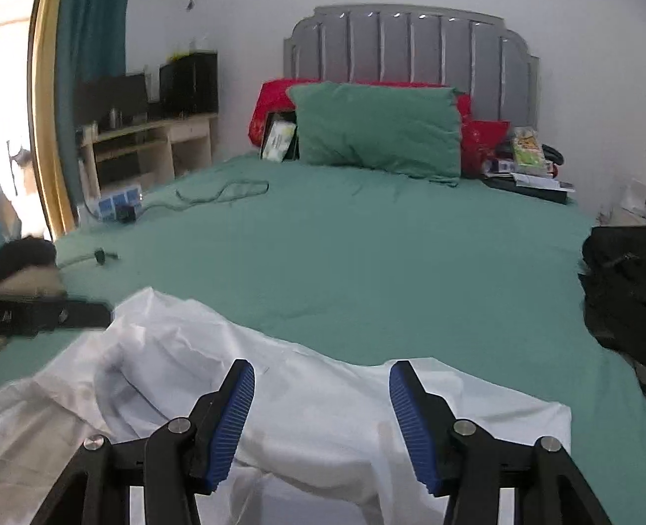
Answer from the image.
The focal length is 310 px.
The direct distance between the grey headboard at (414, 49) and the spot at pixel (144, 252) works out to 164 cm.
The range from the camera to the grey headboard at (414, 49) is 132 cm.
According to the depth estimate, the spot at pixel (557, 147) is 132 cm from the camera.
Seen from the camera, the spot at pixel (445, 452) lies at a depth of 6 cm.
